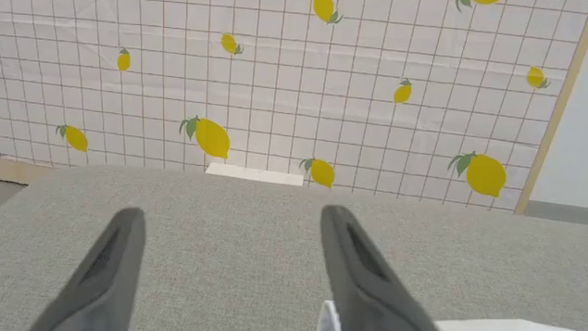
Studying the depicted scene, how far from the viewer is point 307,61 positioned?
943mm

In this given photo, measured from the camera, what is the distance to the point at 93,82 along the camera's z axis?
98.2 centimetres

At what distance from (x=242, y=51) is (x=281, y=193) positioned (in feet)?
1.730

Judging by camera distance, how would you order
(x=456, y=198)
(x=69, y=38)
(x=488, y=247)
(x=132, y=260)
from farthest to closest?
(x=456, y=198) → (x=69, y=38) → (x=488, y=247) → (x=132, y=260)

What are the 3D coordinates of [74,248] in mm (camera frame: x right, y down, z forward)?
(-190, 71, 370)

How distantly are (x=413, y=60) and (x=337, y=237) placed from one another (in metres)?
0.890

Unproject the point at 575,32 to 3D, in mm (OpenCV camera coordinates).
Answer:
(498, -236, 902)

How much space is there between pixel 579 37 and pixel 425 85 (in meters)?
0.268

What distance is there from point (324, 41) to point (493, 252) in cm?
60.1

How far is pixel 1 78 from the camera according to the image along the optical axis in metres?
0.989

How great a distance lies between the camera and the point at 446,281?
380mm

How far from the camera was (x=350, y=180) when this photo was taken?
1.030 meters

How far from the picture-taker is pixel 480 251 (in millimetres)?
430

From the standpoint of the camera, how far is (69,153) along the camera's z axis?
3.469 feet

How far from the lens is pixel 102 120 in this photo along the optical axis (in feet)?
3.343

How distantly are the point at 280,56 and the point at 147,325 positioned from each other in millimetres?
726

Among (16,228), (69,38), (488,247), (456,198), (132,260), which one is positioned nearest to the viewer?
(132,260)

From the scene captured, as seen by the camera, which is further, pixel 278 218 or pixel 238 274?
pixel 278 218

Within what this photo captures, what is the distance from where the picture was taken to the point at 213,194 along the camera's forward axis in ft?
1.557

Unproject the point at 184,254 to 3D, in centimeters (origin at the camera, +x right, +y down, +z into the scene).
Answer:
(-9.2, 7.5, 37.2)

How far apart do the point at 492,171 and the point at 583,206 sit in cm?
36.8

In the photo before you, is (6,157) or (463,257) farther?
(6,157)
